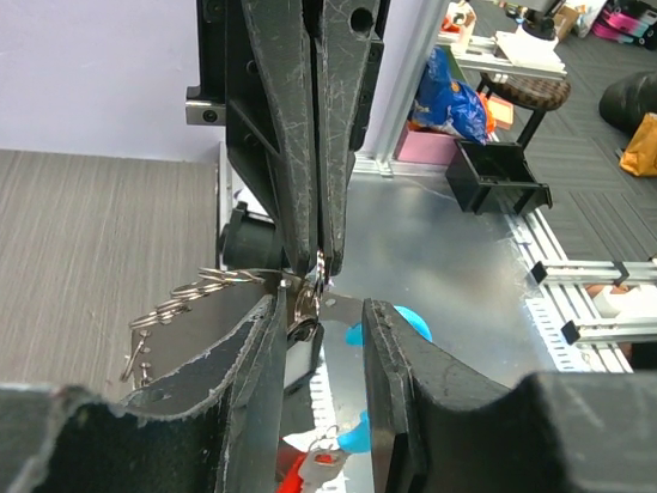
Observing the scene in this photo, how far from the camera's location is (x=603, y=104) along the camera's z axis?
311.0 centimetres

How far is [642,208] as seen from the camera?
2.492m

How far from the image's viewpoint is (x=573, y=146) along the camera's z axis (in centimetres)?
278.7

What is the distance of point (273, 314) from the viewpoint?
0.122 m

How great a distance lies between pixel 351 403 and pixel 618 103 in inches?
128.10

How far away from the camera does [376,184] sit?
837 millimetres

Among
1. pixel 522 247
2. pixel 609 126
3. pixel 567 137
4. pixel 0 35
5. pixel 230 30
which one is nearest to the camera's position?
pixel 230 30

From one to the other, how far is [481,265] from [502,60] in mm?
746

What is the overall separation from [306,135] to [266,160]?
0.140ft

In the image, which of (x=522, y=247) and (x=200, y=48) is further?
(x=522, y=247)

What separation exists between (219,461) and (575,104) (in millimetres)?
3691

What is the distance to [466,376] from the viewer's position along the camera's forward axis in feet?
0.267

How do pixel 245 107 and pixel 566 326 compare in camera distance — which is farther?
pixel 566 326

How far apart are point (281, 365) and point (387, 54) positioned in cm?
70.1

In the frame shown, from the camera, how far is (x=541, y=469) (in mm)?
33

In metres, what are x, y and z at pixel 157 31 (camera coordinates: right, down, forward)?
(-0.239, -0.300, 0.659)

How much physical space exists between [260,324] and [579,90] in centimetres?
391.2

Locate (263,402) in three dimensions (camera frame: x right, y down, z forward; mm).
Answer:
(-13, 31, 92)

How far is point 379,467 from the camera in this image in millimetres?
101

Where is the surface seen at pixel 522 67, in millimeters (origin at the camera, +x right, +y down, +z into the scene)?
(515, -476, 1235)

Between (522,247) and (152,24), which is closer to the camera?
(152,24)

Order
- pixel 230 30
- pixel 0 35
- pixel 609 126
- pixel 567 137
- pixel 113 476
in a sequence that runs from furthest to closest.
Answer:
1. pixel 609 126
2. pixel 567 137
3. pixel 0 35
4. pixel 230 30
5. pixel 113 476

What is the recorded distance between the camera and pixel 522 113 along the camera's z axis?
2839 millimetres
